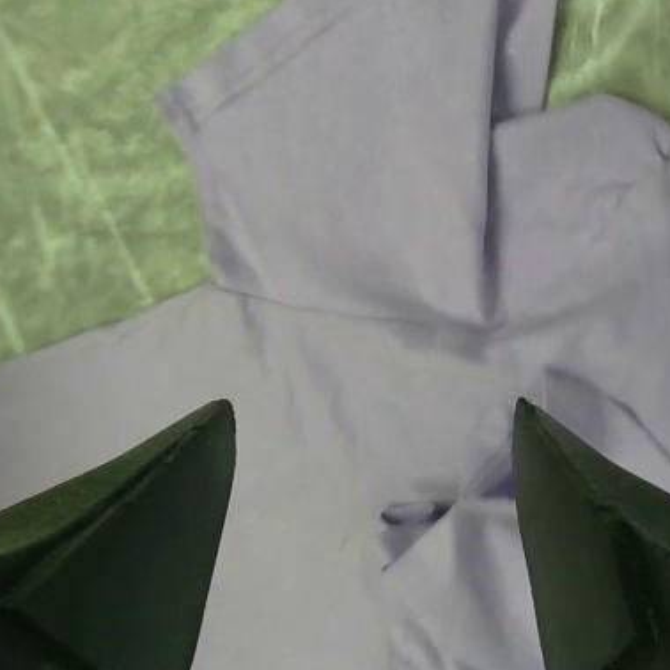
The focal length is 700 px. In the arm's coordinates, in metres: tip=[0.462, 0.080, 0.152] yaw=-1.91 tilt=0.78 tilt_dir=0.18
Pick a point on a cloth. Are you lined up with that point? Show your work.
Cloth: pixel (442, 250)
Where the gripper would land, going straight down: (540, 310)
Gap right in the image ≈ -0.040 m
Gap up in the image ≈ 0.021 m
Image right, in the arm's axes = (cos(yaw), sin(yaw)) = (cos(-1.91), sin(-1.91)) = (-0.333, -0.943)
Image up, in the arm's axes = (-sin(yaw), cos(yaw)) = (0.943, -0.333)
Move = gap right × image right + gap up × image up = -0.040 × (-0.333, -0.943) + 0.021 × (0.943, -0.333) = (0.033, 0.031) m
Goal = tip + move = (0.462, 0.080) + (0.033, 0.031) = (0.495, 0.111) m
Distance to move = √(0.033² + 0.031²) = 0.045 m
Lined up (within 0.02 m)? 0.045 ≥ 0.02, so no
